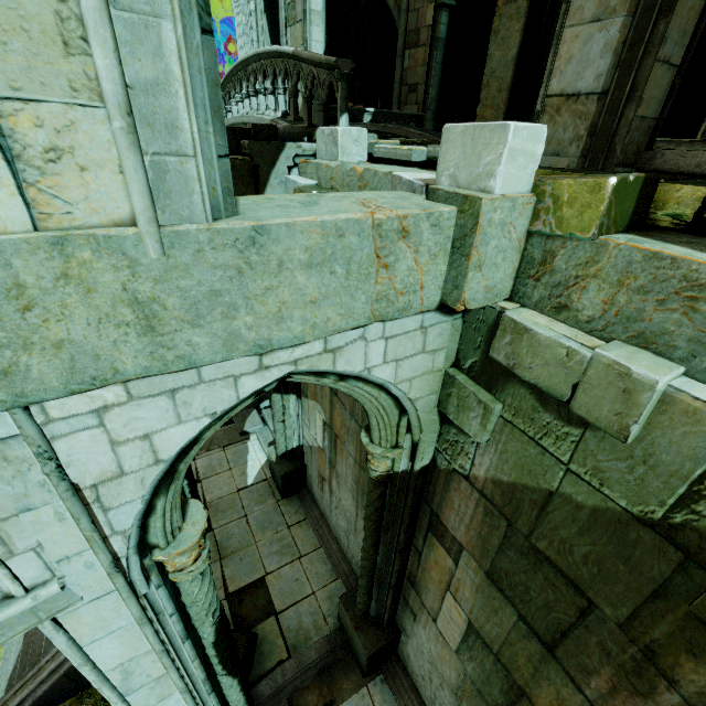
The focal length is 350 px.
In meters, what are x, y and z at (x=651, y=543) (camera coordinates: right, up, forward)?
(1.85, -1.18, 2.19)

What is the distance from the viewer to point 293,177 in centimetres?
545

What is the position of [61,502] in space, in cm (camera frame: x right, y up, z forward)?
(-166, -85, 201)

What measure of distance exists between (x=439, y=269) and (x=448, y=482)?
2.44 m

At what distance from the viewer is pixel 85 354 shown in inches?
66.0

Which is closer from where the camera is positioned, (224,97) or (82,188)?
(82,188)

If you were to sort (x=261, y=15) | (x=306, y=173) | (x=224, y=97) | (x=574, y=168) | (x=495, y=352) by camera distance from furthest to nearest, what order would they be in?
(x=261, y=15) > (x=224, y=97) > (x=306, y=173) > (x=574, y=168) > (x=495, y=352)

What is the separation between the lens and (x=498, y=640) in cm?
376

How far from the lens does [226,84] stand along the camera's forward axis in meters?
10.9

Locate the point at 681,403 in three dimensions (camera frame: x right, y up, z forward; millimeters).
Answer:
(1760, -269, 1894)

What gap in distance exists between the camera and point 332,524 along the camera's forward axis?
8.13 meters

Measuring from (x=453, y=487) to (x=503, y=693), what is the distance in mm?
2375

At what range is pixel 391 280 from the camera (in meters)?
2.43

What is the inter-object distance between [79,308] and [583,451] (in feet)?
10.1

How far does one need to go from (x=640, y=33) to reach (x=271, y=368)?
3.70m

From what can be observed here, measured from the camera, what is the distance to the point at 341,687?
20.1ft

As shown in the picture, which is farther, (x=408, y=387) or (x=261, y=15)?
(x=261, y=15)

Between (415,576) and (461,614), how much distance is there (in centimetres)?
93

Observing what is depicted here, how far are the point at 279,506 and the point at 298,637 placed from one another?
112 inches

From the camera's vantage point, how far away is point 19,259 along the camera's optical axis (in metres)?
1.40

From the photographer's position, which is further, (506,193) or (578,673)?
(578,673)

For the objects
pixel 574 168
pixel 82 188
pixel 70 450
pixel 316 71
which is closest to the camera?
pixel 82 188

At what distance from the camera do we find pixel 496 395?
299cm
